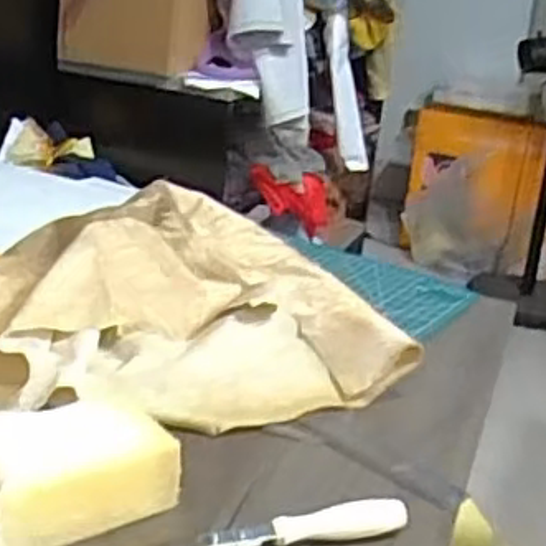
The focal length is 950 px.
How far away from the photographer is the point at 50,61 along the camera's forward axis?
144.9 centimetres

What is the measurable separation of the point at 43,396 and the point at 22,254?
225 millimetres

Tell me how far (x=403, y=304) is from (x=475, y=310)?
68mm

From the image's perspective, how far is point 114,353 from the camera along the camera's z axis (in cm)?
71.3

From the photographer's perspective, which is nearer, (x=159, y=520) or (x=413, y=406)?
(x=159, y=520)

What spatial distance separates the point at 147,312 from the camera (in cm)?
75.8

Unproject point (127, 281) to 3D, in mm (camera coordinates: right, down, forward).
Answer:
(-116, 7, 756)

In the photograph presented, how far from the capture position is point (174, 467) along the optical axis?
1.833ft

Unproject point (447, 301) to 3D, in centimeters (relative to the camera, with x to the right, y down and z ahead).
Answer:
(16.2, 2.5, 90.4)

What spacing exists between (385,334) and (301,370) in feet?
0.228

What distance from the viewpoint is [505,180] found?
2.760 metres

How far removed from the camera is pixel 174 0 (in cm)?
143.6

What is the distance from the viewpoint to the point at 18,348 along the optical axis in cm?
65.8

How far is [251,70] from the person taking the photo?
4.931 ft

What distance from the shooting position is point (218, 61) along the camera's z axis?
1451mm

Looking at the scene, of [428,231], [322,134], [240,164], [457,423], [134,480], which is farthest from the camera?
[428,231]

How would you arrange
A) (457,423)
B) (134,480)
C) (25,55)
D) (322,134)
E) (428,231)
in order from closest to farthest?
(134,480) → (457,423) → (25,55) → (322,134) → (428,231)

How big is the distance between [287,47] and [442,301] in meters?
0.716

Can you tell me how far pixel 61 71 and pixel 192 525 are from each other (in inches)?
42.31

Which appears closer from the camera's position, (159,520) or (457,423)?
(159,520)

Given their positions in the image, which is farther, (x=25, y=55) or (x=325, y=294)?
(x=25, y=55)

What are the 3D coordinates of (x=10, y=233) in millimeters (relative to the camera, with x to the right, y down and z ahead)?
(-353, -53, 1254)

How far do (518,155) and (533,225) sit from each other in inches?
8.45
